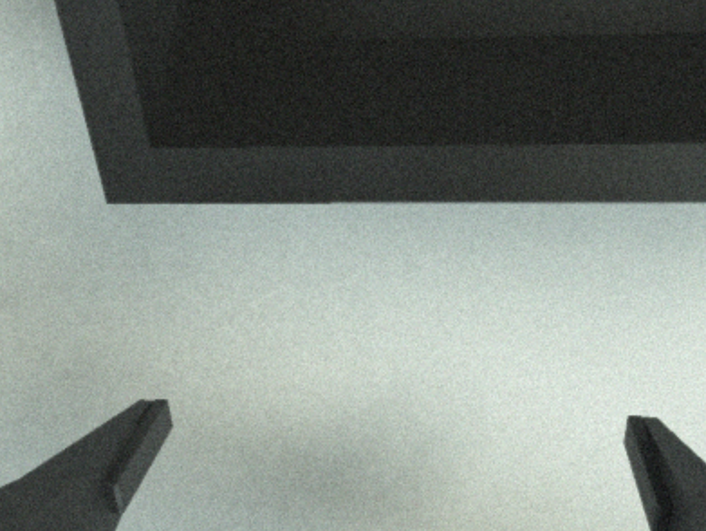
- Need depth of point (118, 356) from the camera. (Unit: inches) Answer in JSON.
- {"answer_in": 8}
- Need depth of point (486, 313) from the camera. (Unit: inches) Answer in JSON.
- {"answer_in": 7}
- Need depth of point (74, 425) from the camera. (Unit: inches) Answer in JSON.
- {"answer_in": 8}
- Need depth of point (459, 369) from the camera. (Unit: inches) Answer in JSON.
- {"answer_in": 7}
